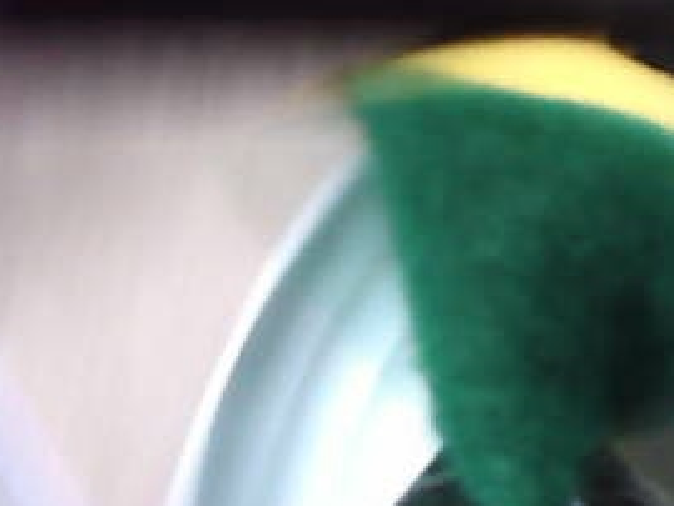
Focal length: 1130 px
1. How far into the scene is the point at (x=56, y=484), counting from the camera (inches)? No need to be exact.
13 inches
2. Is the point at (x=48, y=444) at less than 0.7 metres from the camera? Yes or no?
yes
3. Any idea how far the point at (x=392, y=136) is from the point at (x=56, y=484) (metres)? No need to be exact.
0.20 metres
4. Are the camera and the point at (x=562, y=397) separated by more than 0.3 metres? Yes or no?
no
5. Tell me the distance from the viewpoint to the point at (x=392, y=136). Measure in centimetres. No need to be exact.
15 centimetres
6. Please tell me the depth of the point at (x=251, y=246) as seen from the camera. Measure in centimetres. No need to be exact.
32 centimetres
